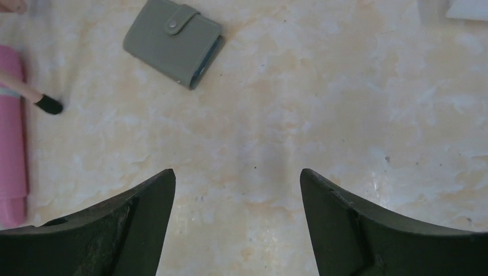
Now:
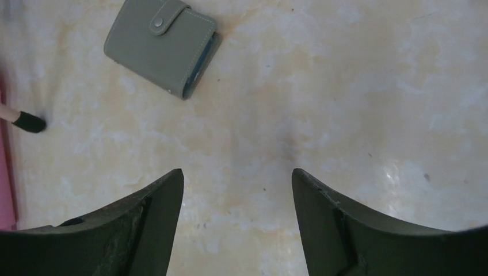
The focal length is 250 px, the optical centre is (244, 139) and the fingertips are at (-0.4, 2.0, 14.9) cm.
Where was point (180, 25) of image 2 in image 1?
[191, 27]
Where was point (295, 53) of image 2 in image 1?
[286, 56]
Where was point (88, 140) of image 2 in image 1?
[101, 122]
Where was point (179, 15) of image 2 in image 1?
[190, 19]
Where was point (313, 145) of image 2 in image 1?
[297, 131]
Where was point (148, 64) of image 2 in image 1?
[162, 58]
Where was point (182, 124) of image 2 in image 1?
[187, 111]
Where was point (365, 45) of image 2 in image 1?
[341, 52]
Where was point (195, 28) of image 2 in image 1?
[203, 31]
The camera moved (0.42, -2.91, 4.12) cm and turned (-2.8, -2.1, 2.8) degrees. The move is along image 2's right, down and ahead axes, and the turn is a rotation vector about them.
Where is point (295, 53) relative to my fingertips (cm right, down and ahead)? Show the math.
Match in image 1: (286, 56)
Lens distortion: small
Corrected for the turn = (286, 56) rotated by (2.8, 2.1, -2.8) degrees = (292, 39)
Shift in y = 39 - 53 = -14 px
Pixels from centre = 39 - 139 = -100 px
Depth = (focal length * move down - pixels from centre * move ahead) / shift = (250 * (-2.91) - (-100) * 4.12) / (-14) = (-727.5 - (-412)) / (-14) = -315.5 / (-14) = 22.5 cm
Right of the camera = (x - centre x) * depth / focal length = (295 - 244) * 22.5 / 250 = 4.6 cm
Down from the camera = (y - centre y) * depth / focal length = (53 - 139) * 22.5 / 250 = -7.7 cm
Offset = (right, down, depth) - fingertips = (4.6, -7.7, 22.5) - (-0.4, 2.0, 14.9) = (5.0, -9.7, 7.6) cm
Is that point where the fingertips would close? no
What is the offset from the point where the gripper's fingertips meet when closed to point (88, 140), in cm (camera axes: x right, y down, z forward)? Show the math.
Match in image 1: (101, 122)
Lens distortion: small
Corrected for the turn = (101, 122) rotated by (2.8, 2.1, -2.8) degrees = (111, 117)
Shift in x = 111 - 88 = 23 px
Pixels from centre = 111 - 244 = -133 px
Depth = (focal length * move right - pixels from centre * move ahead) / shift = (250 * 0.42 - (-133) * 4.12) / 23 = (105 - (-547.96)) / 23 = 652.96 / 23 = 28.4 cm
Right of the camera ≈ -17.9 cm
Down from the camera ≈ 0.0 cm
Offset = (right, down, depth) - fingertips = (-17.9, 0.0, 28.4) - (-0.4, 2.0, 14.9) = (-17.5, -2.0, 13.5) cm
Is that point where the fingertips would close? no
